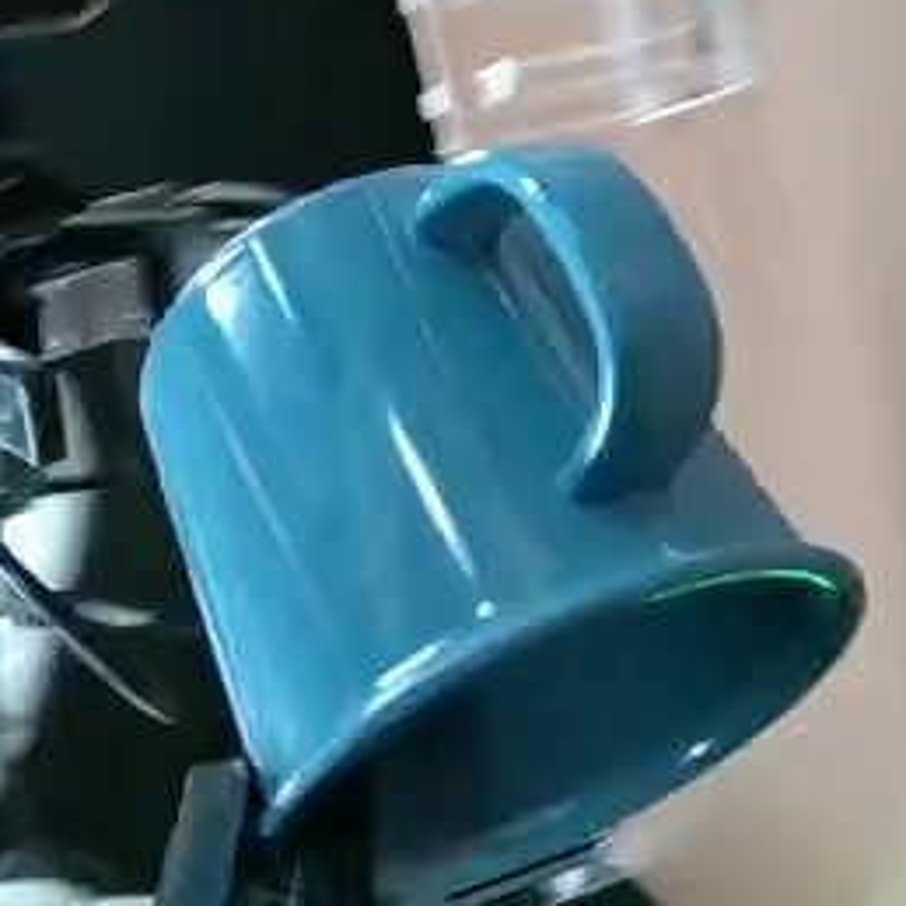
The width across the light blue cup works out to 2.5 in.
